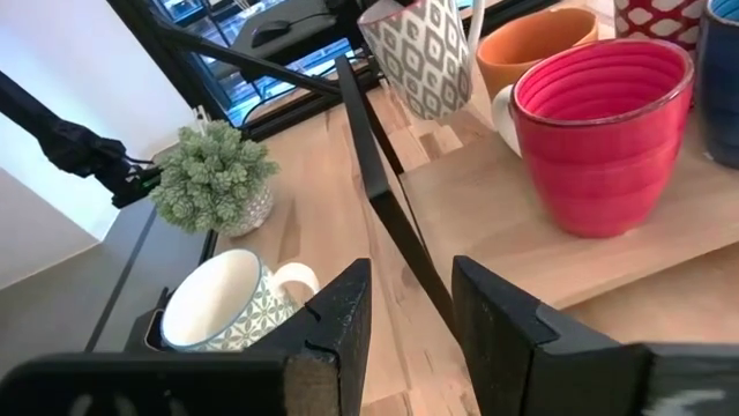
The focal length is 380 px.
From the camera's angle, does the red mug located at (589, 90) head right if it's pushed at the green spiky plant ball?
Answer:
no
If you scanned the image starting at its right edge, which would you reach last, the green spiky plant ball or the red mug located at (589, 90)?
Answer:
the green spiky plant ball
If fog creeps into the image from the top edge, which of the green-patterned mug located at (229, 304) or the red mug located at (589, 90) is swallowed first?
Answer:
the red mug
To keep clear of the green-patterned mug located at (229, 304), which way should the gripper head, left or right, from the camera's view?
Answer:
right
